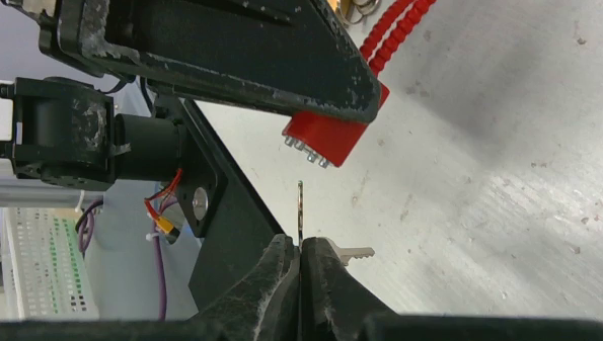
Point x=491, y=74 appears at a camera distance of 19 cm.
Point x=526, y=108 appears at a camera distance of 17 cm.
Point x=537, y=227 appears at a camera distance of 16 cm.
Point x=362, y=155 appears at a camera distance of 25 cm.
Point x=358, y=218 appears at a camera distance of 24 cm.
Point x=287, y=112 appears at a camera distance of 16 cm.
